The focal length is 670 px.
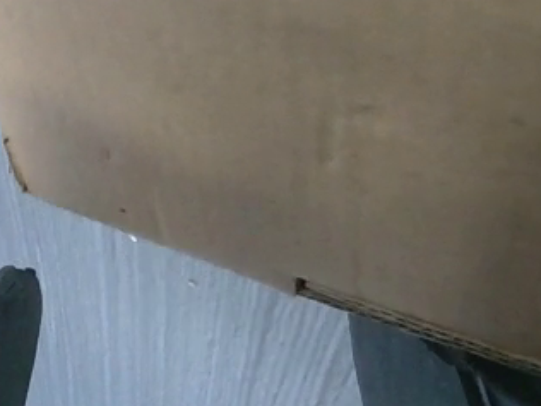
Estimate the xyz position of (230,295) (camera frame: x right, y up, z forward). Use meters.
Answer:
(-0.014, -0.031, 0.227)

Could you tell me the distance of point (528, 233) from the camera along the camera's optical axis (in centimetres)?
7.5

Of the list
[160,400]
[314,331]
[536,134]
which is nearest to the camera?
[536,134]

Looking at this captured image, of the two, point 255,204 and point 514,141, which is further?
point 255,204

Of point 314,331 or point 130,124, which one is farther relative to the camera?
point 314,331

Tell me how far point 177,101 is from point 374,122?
0.03 meters

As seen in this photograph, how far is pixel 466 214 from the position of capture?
7.7 cm

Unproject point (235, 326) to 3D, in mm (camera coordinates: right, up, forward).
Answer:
(-13, -43, 237)

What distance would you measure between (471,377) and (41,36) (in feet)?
0.24

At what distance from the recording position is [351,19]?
68 mm

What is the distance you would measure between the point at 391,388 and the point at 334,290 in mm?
33

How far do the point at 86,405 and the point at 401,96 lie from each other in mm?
342

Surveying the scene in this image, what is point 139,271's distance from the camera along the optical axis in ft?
0.81

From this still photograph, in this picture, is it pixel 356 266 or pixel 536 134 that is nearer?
pixel 536 134

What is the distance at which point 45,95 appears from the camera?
3.84 inches

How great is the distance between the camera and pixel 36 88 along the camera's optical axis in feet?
0.32

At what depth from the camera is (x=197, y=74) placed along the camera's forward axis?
0.268 feet

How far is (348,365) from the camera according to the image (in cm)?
21.7

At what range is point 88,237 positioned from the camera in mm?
253

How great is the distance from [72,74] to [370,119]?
0.142 feet

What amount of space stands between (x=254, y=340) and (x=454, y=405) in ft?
0.49

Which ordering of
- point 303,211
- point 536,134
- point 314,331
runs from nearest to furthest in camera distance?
1. point 536,134
2. point 303,211
3. point 314,331

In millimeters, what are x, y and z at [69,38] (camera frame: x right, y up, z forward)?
(-27, 22, 88)
